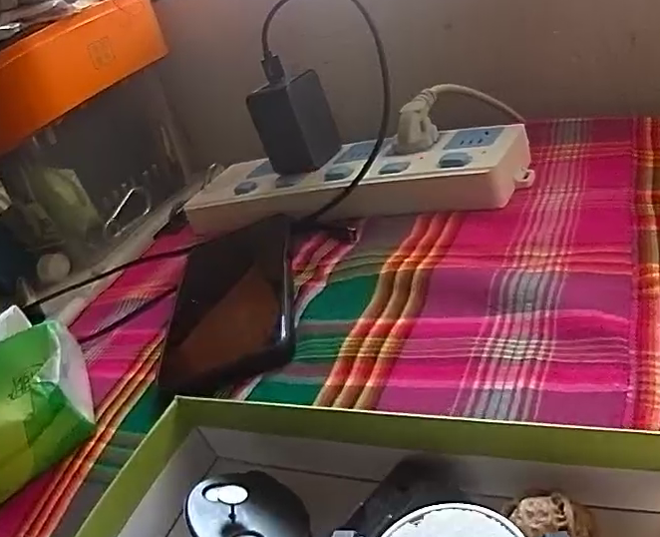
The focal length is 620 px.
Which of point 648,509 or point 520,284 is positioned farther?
point 520,284

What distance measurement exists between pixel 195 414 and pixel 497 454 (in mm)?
120

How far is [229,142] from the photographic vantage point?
62.2cm

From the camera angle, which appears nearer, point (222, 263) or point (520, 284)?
point (520, 284)

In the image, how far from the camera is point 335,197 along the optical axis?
39.6 cm

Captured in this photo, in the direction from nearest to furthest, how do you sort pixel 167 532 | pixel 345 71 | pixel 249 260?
1. pixel 167 532
2. pixel 249 260
3. pixel 345 71

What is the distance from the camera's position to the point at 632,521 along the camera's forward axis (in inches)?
5.87

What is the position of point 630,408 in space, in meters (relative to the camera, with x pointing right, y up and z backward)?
(0.102, -0.046, -0.187)

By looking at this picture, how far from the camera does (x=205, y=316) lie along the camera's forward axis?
13.09 inches

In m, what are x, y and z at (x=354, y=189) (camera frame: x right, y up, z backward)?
(0.014, 0.050, -0.386)

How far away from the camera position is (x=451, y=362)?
241 millimetres

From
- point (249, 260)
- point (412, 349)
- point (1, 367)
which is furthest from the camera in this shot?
point (249, 260)

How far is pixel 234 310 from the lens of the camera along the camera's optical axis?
12.80 inches

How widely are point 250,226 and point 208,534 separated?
26.7 centimetres

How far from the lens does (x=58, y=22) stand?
449 mm

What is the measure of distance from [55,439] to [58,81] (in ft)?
1.021

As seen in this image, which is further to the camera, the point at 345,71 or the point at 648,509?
the point at 345,71

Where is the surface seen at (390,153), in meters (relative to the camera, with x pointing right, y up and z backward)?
(0.038, 0.078, -0.408)

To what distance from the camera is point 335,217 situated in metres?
0.402

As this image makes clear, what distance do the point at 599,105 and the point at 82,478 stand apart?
0.437 meters

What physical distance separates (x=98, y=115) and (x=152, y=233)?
12.6cm

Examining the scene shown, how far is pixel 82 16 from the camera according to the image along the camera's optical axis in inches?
18.40

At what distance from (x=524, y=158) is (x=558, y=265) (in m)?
0.120
